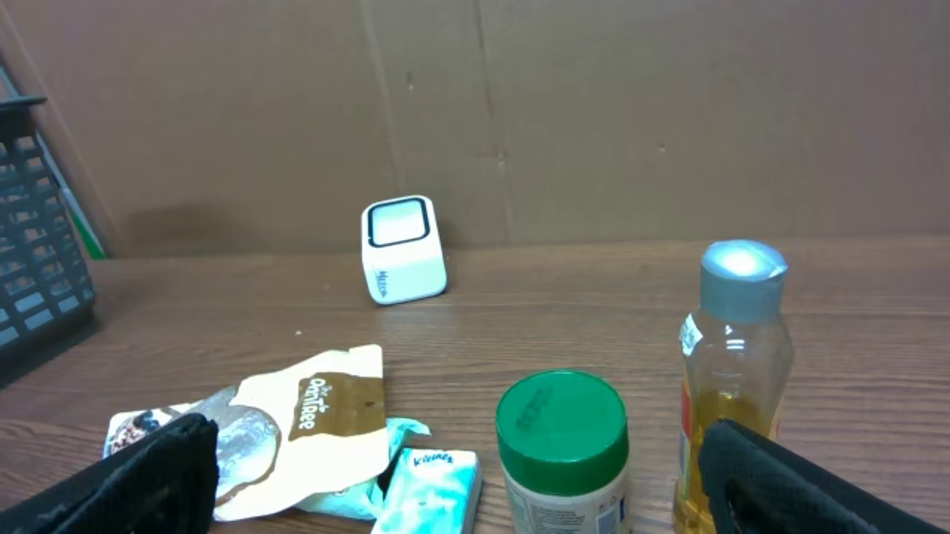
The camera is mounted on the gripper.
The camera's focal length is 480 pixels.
the green-lidded jar distance to camera - 0.220m.
remaining stroke from fingertips to the teal tissue pack - 0.128m.
Cam-frame fingertip up/down to face the green-lidded jar - Down.
hand lateral shift for the teal tissue pack - 0.025m to the left.
sideways move to the green-lidded jar - 0.041m to the right.
